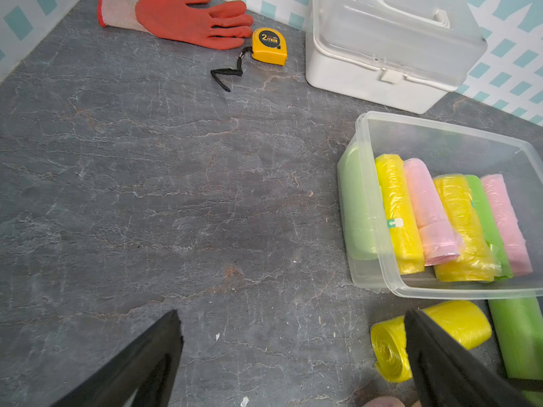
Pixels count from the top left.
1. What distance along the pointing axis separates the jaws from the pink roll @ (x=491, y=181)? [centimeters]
Close to 26.8 cm.
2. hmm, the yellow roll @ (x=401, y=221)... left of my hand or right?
Easy: right.
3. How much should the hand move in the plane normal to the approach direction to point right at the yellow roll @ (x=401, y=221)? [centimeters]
Move the gripper 13.6 cm to the right and 6.2 cm down.
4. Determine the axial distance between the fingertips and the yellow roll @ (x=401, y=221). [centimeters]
17.4 cm ahead.
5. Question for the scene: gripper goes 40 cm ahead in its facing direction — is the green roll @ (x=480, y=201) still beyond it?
No.
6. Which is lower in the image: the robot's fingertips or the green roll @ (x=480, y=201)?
In the image, the robot's fingertips appear lower than the green roll @ (x=480, y=201).
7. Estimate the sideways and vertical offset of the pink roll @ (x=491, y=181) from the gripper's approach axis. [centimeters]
The in-plane displacement from the gripper axis to the pink roll @ (x=491, y=181) amounts to 31.8 cm to the right and 5.3 cm down.
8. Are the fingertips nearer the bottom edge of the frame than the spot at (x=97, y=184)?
Yes.
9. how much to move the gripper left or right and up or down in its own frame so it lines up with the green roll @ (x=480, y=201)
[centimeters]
To center the green roll @ (x=480, y=201) on the tool axis, the gripper moves 27.6 cm to the right and 6.5 cm down.
